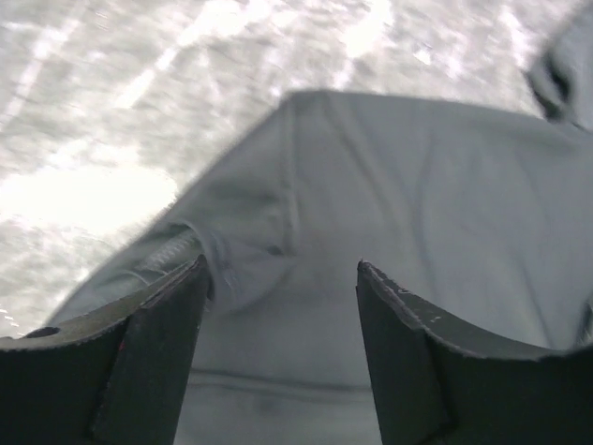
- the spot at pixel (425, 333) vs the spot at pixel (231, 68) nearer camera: spot at pixel (425, 333)
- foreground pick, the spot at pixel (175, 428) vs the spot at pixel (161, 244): spot at pixel (175, 428)
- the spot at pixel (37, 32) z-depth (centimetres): 18
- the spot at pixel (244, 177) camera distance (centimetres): 21
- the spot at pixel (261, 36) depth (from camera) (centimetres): 22
